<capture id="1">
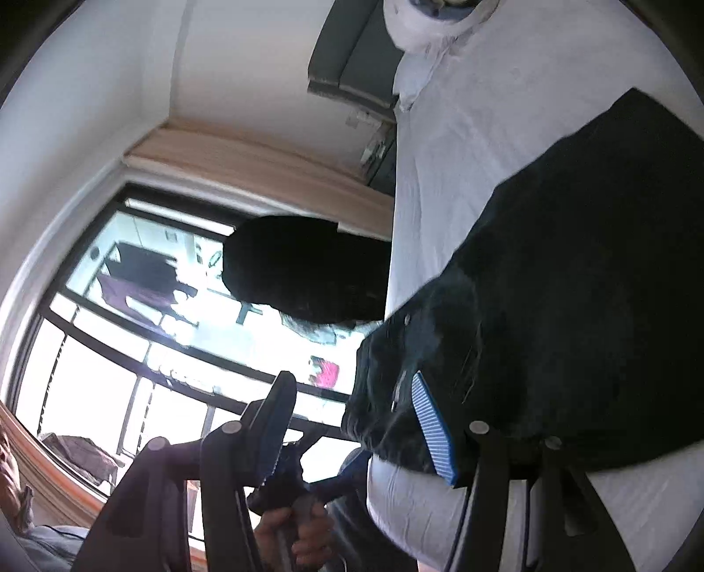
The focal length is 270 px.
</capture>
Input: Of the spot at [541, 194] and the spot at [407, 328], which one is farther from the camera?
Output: The spot at [407, 328] is further away.
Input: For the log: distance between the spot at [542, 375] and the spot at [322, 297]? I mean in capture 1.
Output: Roughly 102.6 cm in a straight line.
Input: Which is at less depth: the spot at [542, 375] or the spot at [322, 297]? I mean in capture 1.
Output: That would be the spot at [542, 375].
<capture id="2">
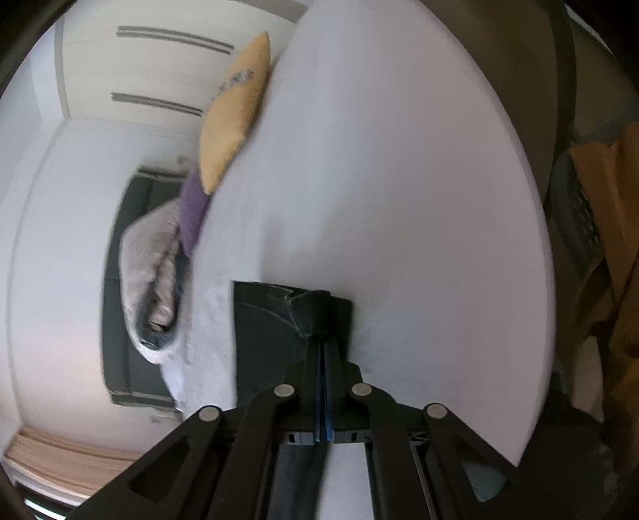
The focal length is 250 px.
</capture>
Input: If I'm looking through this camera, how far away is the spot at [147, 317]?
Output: Depth: 89.8 cm.
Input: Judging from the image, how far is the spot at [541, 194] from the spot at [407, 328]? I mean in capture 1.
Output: Best guess: 24.0 cm.
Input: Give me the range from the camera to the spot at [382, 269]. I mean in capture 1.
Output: It's roughly 123.0 cm from the lens.
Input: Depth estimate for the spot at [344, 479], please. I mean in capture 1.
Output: Estimated at 33.4 cm.
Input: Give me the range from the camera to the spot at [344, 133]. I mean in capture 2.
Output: 20.9 cm or so.
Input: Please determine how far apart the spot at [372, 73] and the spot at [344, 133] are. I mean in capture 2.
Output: ~7.8 cm
